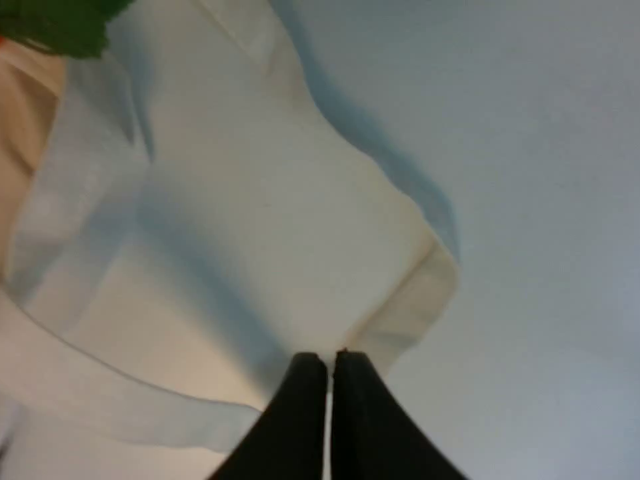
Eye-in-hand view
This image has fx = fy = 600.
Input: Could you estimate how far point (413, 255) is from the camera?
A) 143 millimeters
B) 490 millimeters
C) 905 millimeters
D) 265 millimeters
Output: D
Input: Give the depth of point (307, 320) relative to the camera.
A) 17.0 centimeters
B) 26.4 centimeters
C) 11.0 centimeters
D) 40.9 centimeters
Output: B
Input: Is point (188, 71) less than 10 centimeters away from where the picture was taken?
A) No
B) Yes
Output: A
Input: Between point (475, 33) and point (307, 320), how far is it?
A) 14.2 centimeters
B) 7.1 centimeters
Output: A
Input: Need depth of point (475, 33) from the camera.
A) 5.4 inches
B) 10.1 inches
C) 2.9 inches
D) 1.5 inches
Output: B
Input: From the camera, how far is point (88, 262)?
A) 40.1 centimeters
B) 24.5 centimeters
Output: B
